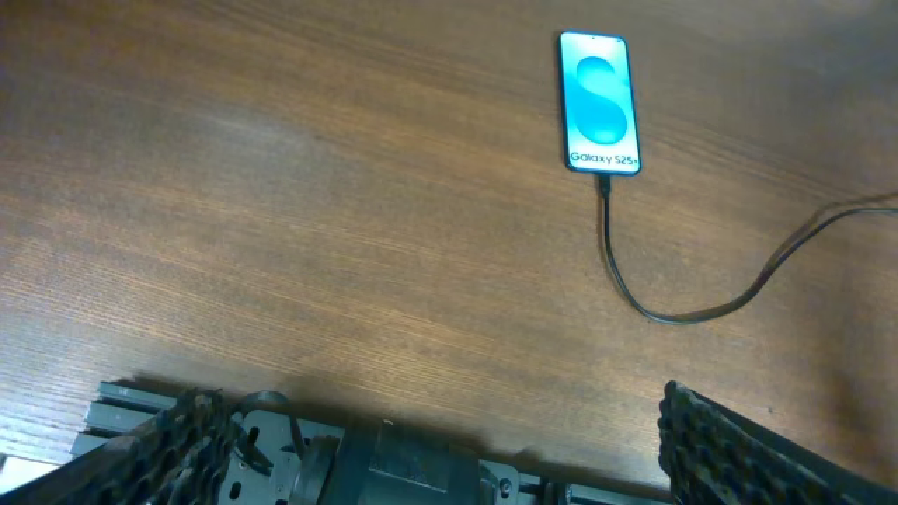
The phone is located 44.1 centimeters from the end effector's fingertips.
